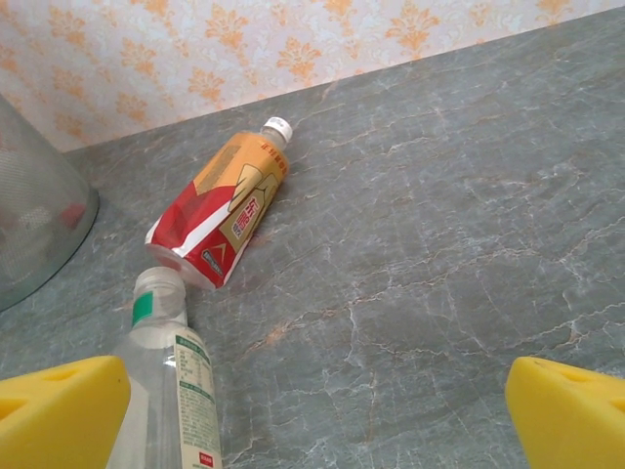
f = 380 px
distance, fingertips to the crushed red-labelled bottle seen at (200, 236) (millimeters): 228
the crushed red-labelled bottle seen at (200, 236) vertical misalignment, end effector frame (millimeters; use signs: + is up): -63
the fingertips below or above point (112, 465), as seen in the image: above
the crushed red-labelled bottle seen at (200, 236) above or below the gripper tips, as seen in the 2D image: above
